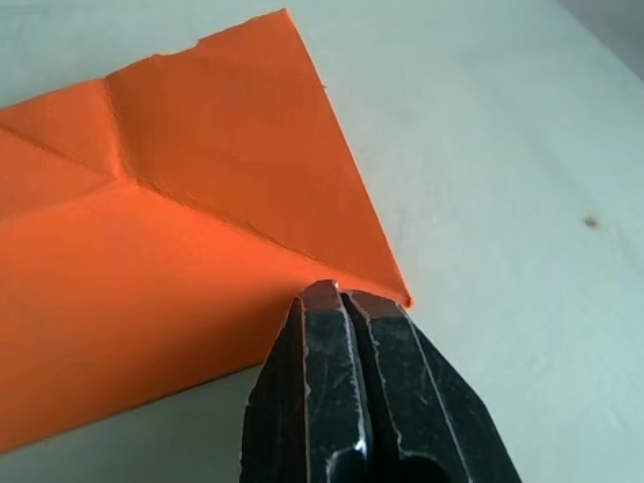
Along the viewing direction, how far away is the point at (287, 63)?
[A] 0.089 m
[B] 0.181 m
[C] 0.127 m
[C] 0.127 m
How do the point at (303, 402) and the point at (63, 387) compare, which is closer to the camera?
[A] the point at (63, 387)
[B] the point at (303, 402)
[B] the point at (303, 402)
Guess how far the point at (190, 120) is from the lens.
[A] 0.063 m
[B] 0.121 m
[B] 0.121 m
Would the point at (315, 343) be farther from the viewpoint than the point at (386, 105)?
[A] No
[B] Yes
[A] No
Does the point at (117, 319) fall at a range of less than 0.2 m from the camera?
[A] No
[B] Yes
[B] Yes
